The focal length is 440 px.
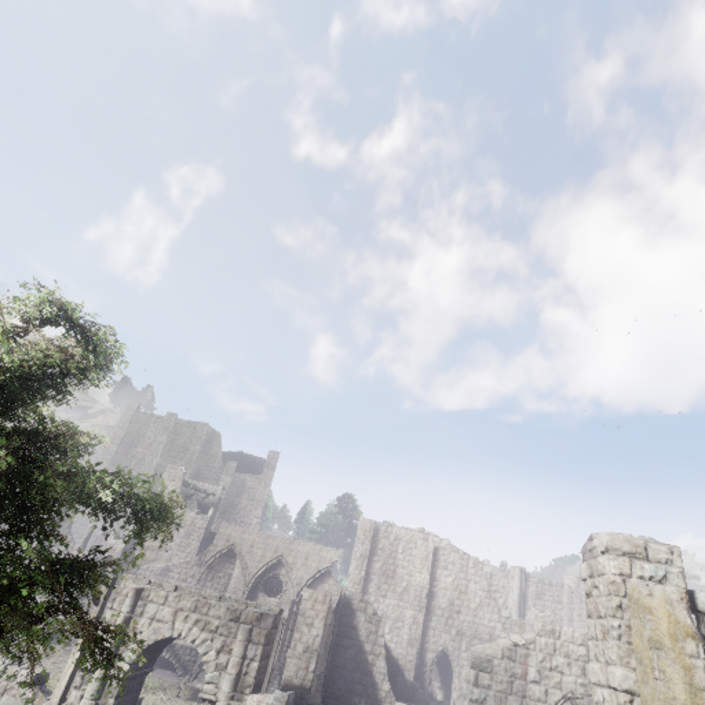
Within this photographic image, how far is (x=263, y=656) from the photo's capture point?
51.9 feet

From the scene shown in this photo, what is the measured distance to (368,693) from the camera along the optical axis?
22271 millimetres

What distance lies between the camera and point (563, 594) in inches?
1560

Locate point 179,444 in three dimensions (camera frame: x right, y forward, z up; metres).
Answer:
(-22.20, 57.66, -12.40)

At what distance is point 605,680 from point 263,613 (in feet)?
41.5

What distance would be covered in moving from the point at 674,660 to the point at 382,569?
31.1 meters

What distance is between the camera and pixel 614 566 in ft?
25.5

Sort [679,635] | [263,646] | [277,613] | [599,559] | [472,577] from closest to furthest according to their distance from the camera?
[679,635] → [599,559] → [263,646] → [277,613] → [472,577]

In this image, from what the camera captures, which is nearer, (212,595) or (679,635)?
(679,635)

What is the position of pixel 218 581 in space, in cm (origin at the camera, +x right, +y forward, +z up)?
(-1050, 3439, -1838)

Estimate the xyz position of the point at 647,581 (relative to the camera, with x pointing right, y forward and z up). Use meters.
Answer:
(5.39, 7.54, -4.24)

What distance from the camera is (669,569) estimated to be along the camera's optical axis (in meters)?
7.59

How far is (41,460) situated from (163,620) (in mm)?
13751

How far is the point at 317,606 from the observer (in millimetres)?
19895

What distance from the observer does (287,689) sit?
60.1ft

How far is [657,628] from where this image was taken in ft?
21.4

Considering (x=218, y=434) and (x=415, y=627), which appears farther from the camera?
(x=218, y=434)

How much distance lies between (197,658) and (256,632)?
45.8 ft

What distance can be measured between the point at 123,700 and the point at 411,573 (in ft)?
75.7

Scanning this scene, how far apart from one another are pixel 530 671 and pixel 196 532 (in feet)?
126

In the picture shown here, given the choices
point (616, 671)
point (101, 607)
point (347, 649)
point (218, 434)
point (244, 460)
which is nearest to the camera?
point (616, 671)

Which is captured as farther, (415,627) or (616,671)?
(415,627)

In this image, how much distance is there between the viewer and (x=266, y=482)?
57.3m
